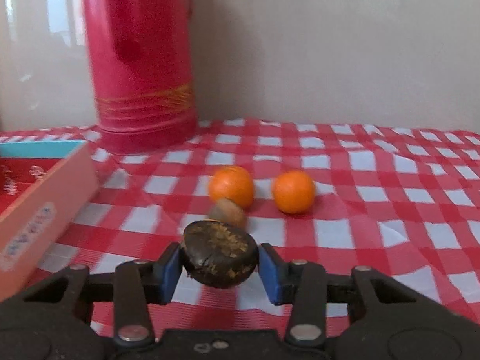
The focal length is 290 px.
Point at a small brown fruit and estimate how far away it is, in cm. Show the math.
Location: (228, 213)
Endpoints: (211, 207), (247, 217)
Span in pixels = sqrt((247 - 211)^2 + (217 - 207)^2) = 37 px
Real span: about 2.8 cm
Depth = focal length * real span / span in pixels = 290 * 2.8 / 37 = 21.9 cm
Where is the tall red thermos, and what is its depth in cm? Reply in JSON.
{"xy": [140, 31], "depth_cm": 29.8}
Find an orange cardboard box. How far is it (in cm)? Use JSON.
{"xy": [12, 227], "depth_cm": 17.1}
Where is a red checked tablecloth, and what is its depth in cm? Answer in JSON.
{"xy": [404, 227], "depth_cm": 21.4}
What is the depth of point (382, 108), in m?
0.428
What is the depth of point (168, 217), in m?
0.254
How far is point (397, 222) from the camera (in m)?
0.220
